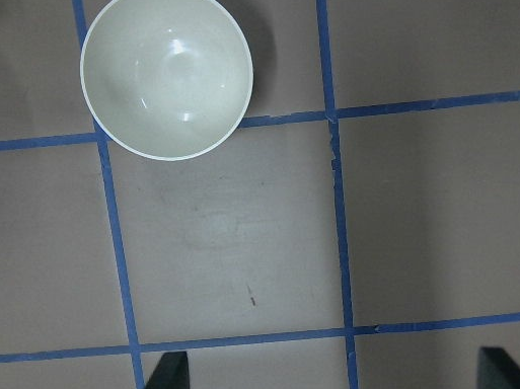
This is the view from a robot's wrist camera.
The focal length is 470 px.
Query: Along the hand's own axes, what displacement gets it to the bowl seen at column 165, row 66? A rough figure will do.
Result: 144 millimeters to the left, 146 millimeters up and 331 millimeters forward
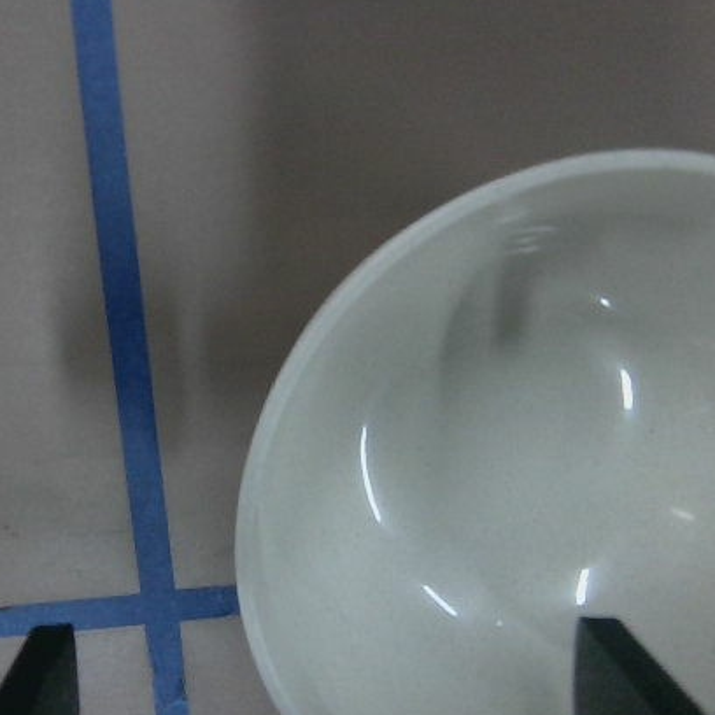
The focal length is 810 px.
Query: Along the hand's own axes, what displacement gets it to the bowl seen at column 538, row 423? A rough figure will do.
Result: 65 millimeters to the right, 29 millimeters up and 69 millimeters forward
